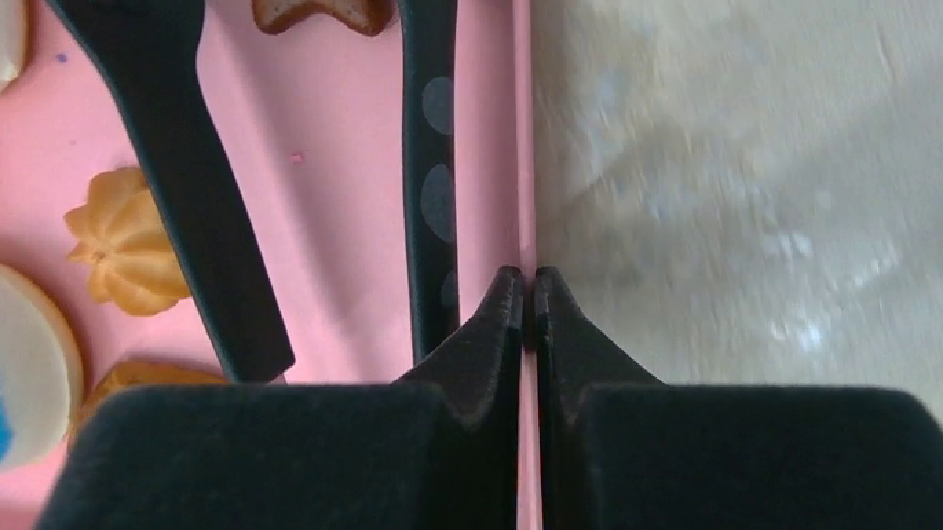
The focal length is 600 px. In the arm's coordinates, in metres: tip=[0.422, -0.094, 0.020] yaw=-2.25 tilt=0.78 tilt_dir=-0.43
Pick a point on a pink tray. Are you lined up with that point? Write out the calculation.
Pink tray: pixel (303, 92)
Spot straight below the gripper: (535, 271)
Offset right in the image ~ -0.063 m
Offset up in the image ~ 0.047 m
Image right, in the arm's axes = (cos(yaw), sin(yaw)) = (cos(-2.25), sin(-2.25)) = (-0.628, -0.778)
Image up, in the arm's axes = (-sin(yaw), cos(yaw)) = (0.778, -0.628)
Move = offset right * image right + offset up * image up = -0.063 * (-0.628, -0.778) + 0.047 * (0.778, -0.628) = (0.076, 0.019) m
New position = tip + move = (0.422, -0.094) + (0.076, 0.019) = (0.498, -0.075) m
Length of the move = sqrt(0.076**2 + 0.019**2) = 0.078 m
Lined up (within 0.02 m)? 0.078 >= 0.02, so no
